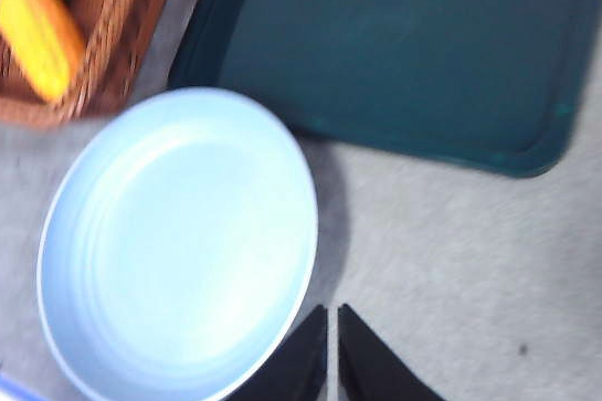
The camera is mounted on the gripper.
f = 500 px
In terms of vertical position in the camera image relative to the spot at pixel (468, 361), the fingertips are further up.
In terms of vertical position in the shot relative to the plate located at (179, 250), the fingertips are further down.
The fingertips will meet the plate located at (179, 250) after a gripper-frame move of 99 mm to the left, 76 mm down and 187 mm forward.
